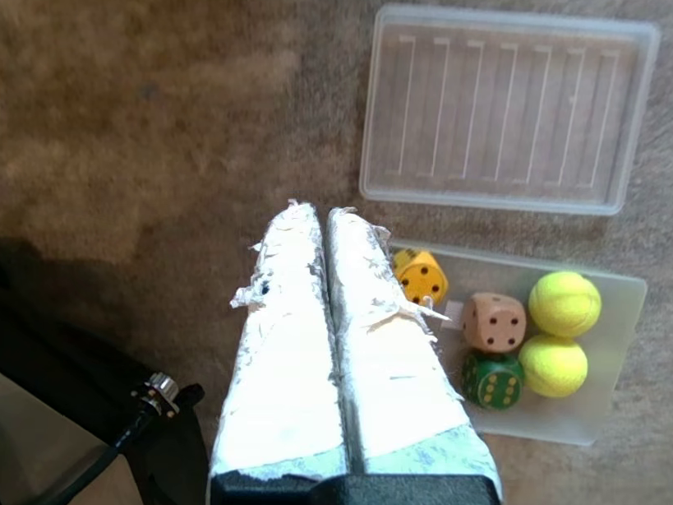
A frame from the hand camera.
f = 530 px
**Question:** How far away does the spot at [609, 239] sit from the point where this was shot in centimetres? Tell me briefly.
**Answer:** About 60 cm from the camera.

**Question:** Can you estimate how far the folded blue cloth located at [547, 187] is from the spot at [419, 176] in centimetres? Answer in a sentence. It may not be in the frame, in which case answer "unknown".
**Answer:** unknown

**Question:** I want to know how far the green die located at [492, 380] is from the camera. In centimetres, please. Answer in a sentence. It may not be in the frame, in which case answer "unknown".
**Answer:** Its depth is about 57 cm.

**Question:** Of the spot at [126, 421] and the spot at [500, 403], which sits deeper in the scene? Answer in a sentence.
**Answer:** I think the spot at [500, 403].

